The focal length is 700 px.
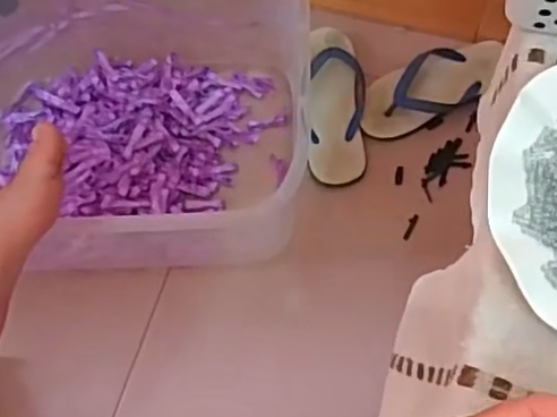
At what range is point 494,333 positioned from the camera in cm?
36.7

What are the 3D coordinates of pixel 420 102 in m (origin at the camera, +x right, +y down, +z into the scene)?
(0.192, -0.144, 0.928)

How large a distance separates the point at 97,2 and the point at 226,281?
443 millimetres

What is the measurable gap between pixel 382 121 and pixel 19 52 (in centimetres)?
52.1

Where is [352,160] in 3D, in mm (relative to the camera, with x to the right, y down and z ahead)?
(99, -65, 929)

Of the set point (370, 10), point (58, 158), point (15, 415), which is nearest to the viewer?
point (58, 158)

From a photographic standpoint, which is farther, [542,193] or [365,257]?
[365,257]

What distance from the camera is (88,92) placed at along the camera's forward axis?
969 mm

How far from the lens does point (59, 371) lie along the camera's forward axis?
886 millimetres

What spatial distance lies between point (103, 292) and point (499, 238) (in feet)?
2.11

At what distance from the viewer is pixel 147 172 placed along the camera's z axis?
3.000ft

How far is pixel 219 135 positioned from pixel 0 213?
0.40m

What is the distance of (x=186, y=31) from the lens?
1000mm

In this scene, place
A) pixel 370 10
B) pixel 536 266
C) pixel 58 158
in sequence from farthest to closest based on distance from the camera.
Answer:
pixel 370 10 → pixel 58 158 → pixel 536 266

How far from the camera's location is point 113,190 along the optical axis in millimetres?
917

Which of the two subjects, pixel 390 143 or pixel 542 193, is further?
pixel 390 143

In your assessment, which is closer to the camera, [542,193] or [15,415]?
[542,193]

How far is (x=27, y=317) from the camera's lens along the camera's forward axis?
0.90 m

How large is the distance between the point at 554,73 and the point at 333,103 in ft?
1.86

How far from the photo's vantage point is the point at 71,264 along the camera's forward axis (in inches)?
35.91

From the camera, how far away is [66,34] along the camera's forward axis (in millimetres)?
1016

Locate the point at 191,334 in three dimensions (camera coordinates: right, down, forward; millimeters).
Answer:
(-105, 154, 899)

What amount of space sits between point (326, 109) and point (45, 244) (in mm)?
394
